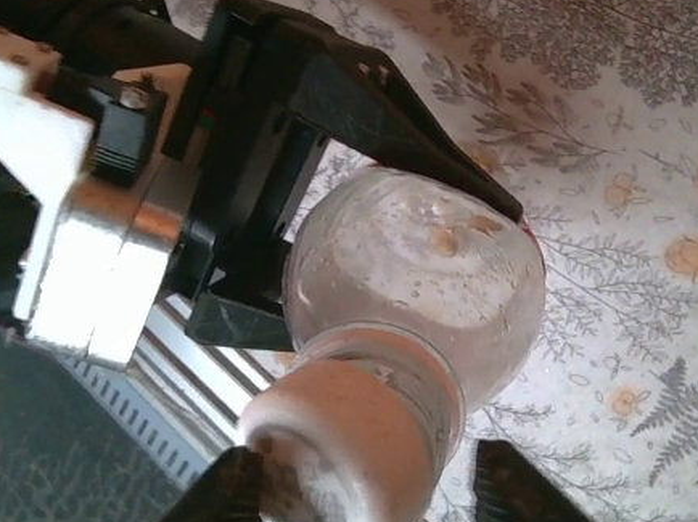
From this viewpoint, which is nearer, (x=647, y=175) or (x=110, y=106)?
(x=110, y=106)

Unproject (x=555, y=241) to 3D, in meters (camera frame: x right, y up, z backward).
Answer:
(0.106, 0.010, -0.320)

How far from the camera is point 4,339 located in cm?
52.9

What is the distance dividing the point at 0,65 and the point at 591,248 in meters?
0.27

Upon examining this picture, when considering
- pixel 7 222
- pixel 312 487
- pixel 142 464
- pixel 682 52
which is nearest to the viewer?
pixel 312 487

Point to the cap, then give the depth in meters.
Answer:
(340, 444), 0.088 meters

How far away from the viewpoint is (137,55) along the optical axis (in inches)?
7.36

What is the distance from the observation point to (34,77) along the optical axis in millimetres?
133

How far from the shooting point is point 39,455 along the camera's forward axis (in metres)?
0.53

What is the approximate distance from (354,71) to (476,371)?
0.09m

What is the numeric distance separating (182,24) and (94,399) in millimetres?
291

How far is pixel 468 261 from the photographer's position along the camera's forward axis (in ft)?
0.48

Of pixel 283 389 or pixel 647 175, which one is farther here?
pixel 647 175

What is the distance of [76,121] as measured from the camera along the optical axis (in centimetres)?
13.5

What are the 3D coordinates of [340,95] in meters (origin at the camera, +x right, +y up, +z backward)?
(-0.002, 0.044, -0.168)

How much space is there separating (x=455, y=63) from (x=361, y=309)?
22.3 cm

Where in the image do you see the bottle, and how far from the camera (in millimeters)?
(436, 275), 145 millimeters

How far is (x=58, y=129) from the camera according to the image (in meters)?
0.14

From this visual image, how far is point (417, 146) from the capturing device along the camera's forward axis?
167mm
